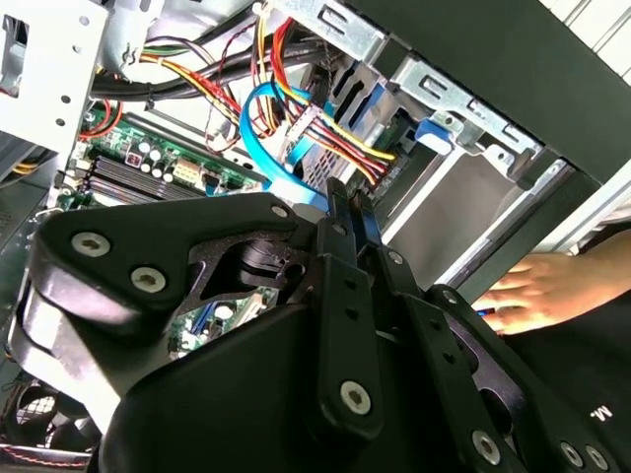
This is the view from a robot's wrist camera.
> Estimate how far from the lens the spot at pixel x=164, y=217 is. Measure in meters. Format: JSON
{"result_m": 0.087}
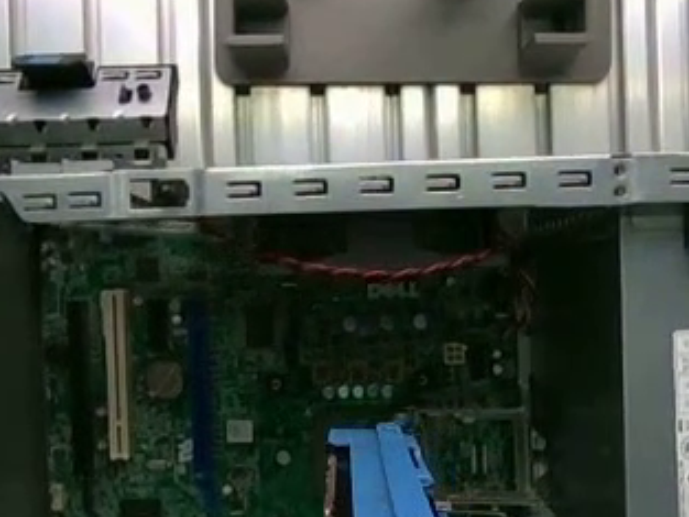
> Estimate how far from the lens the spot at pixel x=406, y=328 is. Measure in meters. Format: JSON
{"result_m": 0.444}
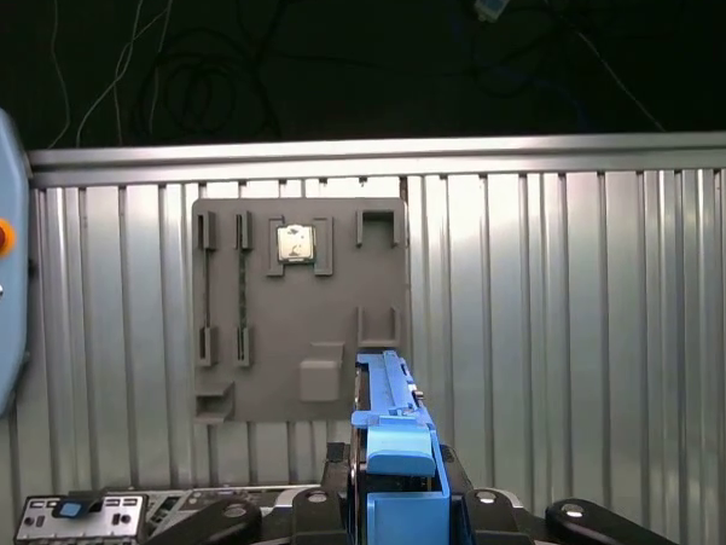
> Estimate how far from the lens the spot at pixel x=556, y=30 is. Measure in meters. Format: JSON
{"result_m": 1.318}
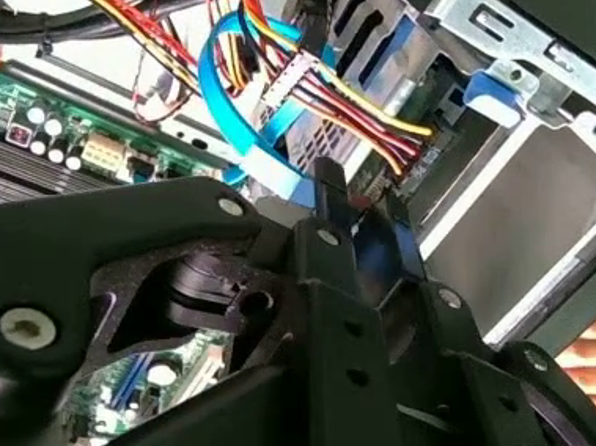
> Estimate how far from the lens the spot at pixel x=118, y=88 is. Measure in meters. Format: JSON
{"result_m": 0.324}
